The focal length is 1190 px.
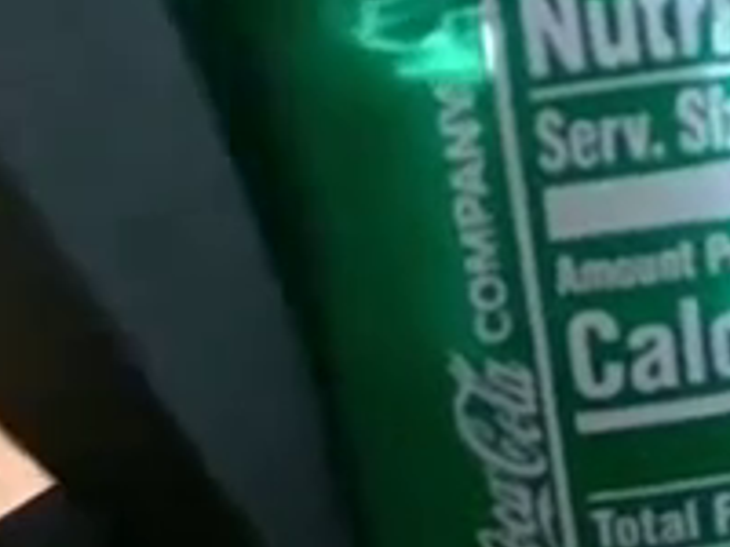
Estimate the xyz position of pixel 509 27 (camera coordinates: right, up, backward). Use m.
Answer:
(0.007, 0.012, -0.057)

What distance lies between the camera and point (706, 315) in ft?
0.193

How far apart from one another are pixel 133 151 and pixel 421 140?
14mm

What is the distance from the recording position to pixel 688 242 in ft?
0.190

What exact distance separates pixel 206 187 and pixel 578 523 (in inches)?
1.03

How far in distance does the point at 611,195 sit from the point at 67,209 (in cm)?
2.6

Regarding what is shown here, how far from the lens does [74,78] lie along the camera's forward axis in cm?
5.5

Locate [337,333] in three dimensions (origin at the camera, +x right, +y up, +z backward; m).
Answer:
(-0.001, -0.003, -0.065)

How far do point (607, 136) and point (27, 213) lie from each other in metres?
0.027

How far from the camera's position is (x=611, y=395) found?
0.198ft

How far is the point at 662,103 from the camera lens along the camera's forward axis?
57 mm

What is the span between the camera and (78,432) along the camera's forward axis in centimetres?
6.5

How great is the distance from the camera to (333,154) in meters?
0.061

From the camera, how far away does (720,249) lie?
0.058 meters

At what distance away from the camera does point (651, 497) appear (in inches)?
2.42

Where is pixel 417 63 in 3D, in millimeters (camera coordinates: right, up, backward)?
(3, 10, -58)
